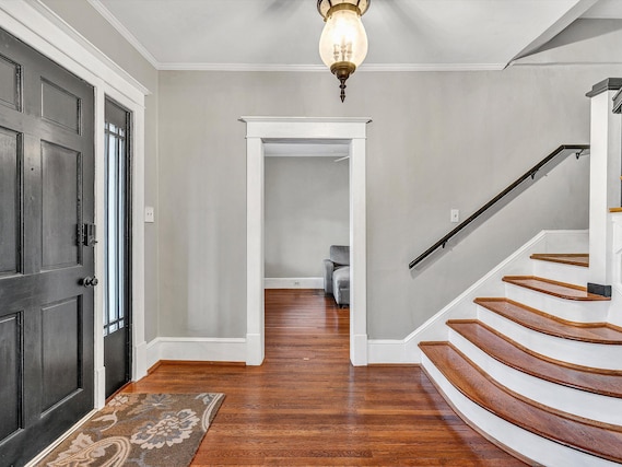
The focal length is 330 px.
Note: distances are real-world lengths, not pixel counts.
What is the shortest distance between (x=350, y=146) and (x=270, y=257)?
13.5ft

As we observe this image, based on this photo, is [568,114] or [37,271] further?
[568,114]

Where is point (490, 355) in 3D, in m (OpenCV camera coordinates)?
(1.18, 0.80, 2.16)

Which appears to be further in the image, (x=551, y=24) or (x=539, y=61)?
(x=539, y=61)

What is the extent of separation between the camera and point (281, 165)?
6.78m

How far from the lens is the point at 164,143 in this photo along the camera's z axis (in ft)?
9.75

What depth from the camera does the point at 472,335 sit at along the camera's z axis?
2554 millimetres

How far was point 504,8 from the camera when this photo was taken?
7.14 ft

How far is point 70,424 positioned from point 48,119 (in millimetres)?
1759

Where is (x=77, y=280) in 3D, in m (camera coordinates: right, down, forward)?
(-1.41, 0.28, 2.00)

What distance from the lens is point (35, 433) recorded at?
1.73 metres

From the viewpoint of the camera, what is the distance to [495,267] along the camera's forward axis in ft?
9.65

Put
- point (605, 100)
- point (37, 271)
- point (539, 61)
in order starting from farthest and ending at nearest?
1. point (539, 61)
2. point (605, 100)
3. point (37, 271)

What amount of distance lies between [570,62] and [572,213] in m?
1.33

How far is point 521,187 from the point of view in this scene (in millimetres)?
2945

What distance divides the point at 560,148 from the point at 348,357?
264 cm

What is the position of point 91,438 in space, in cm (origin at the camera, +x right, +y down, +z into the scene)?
(-127, 119, 192)

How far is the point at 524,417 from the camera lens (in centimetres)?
177

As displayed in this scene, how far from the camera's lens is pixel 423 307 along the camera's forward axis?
9.79 ft

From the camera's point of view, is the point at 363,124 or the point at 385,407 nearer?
the point at 385,407

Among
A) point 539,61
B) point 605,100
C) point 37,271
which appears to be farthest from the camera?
point 539,61

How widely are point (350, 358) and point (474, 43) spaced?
2843mm

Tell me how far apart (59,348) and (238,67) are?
8.16 feet
